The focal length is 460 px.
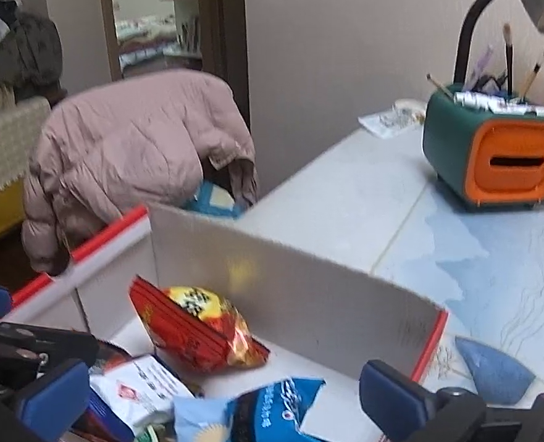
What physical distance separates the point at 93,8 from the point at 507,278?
200.8 centimetres

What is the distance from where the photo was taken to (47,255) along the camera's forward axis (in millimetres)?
1107

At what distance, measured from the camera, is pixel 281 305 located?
0.382 meters

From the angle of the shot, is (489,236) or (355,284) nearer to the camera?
(355,284)

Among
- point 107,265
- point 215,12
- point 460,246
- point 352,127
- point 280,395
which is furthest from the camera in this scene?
point 215,12

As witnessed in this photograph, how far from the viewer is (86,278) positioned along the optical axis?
35.8cm

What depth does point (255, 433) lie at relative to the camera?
22.8 centimetres

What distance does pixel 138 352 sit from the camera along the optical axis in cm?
39.9

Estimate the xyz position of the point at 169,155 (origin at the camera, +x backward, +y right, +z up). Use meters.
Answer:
(-0.962, -0.217, 0.141)

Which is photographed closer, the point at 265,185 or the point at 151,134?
the point at 151,134

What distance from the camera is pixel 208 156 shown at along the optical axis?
43.13 inches

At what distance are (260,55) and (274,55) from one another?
0.049m

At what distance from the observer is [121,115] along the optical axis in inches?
40.29

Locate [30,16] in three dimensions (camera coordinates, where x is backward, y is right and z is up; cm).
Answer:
(-160.9, -98.4, 88.7)

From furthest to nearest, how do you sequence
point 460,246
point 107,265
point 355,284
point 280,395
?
point 460,246, point 107,265, point 355,284, point 280,395

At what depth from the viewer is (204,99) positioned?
110.0 cm

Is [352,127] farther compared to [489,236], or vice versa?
[352,127]

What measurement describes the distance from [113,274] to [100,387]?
12.7cm

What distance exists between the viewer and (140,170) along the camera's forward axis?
940 millimetres

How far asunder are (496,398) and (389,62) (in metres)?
0.911

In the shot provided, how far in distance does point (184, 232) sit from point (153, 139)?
0.637 metres

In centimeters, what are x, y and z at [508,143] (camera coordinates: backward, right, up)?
(-55.6, 31.9, 10.8)

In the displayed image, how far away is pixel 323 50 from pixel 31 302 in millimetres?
1037
